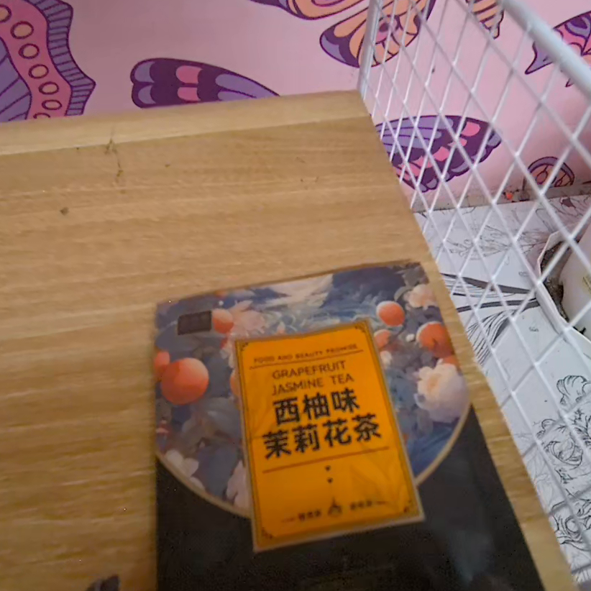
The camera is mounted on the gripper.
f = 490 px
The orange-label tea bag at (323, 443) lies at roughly 12 centimeters from the camera.
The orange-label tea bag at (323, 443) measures 4 centimeters across.
